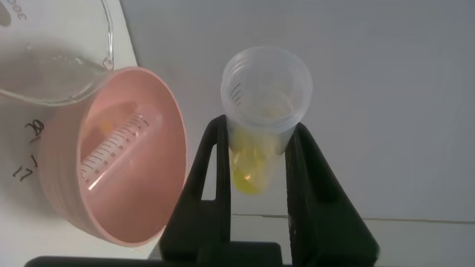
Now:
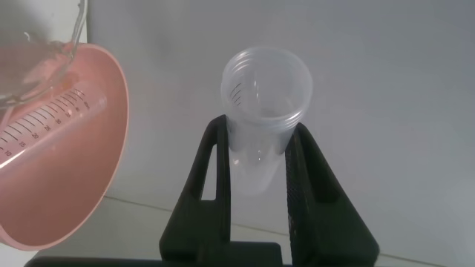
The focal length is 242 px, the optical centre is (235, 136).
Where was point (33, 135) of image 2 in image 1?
[111, 154]
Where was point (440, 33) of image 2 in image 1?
out of view
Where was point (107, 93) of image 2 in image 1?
[162, 110]
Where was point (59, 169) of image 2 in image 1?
[140, 184]
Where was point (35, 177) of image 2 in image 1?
[123, 193]
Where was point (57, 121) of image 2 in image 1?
[126, 140]
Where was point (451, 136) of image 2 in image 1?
out of view
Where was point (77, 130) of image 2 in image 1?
[146, 147]
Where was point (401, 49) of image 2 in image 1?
out of view
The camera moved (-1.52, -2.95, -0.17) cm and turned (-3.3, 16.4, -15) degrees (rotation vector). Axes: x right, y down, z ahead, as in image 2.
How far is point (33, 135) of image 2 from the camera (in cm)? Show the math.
Match in image 1: (111, 154)
Lens distortion: small
Corrected for the turn = (111, 154) rotated by (3.3, -16.4, 15) degrees = (7, 92)
Parallax in y = 92 - 135 = -43 px
Pixels from centre = 92 - 136 = -44 px
Depth = (focal length · move down - pixels from centre · move ahead) / parallax = (242 · (-2.95) - (-44) · (-0.17)) / (-43) = (-713.9 - 7.48) / (-43) = -721.38 / (-43) = 16.8 cm
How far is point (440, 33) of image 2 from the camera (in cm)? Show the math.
Match in image 1: out of view, so can't triangulate
Estimated depth ≈ 25.2 cm
